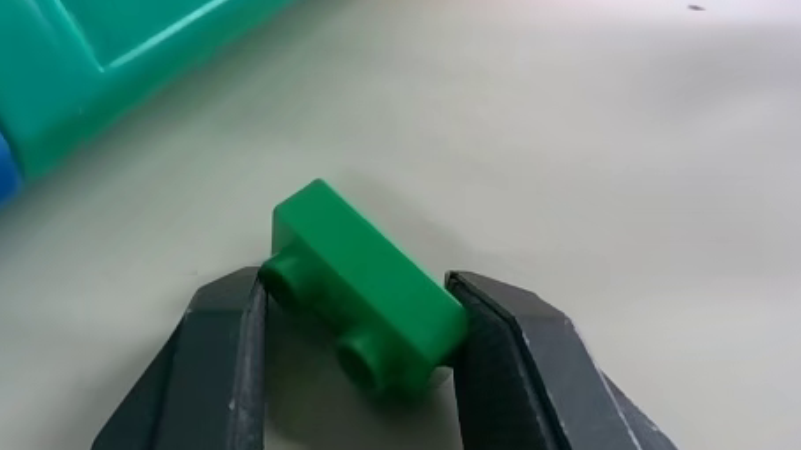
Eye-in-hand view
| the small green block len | 3.0 cm. |
